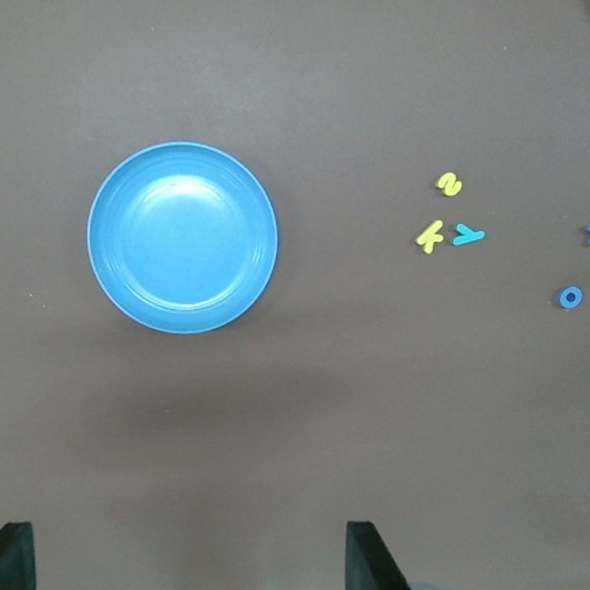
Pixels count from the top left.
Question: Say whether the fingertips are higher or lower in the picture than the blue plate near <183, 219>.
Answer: lower

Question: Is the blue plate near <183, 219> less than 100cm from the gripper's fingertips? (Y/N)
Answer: Y

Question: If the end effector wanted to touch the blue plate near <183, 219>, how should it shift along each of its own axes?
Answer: left by 3.5cm, up by 14.9cm and forward by 41.5cm

